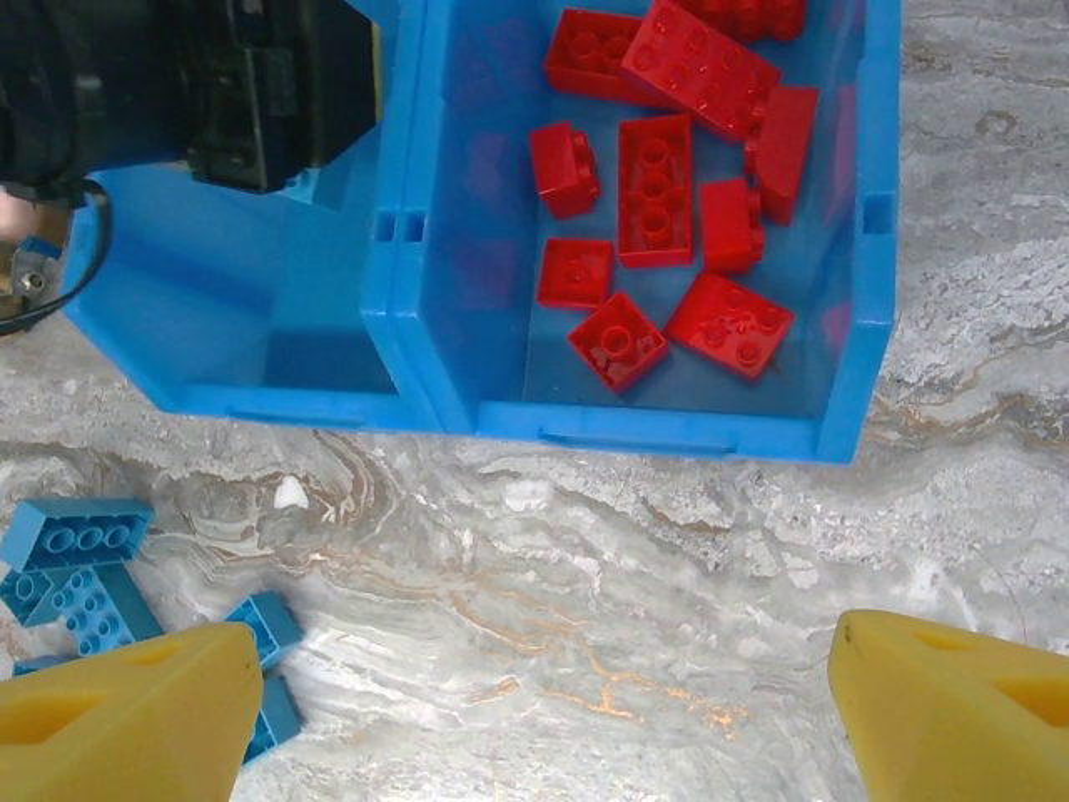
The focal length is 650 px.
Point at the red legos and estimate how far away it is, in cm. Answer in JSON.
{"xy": [655, 187], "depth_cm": 29.3}
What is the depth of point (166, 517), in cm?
37.1
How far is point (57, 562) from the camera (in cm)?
33.7
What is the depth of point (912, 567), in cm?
26.2
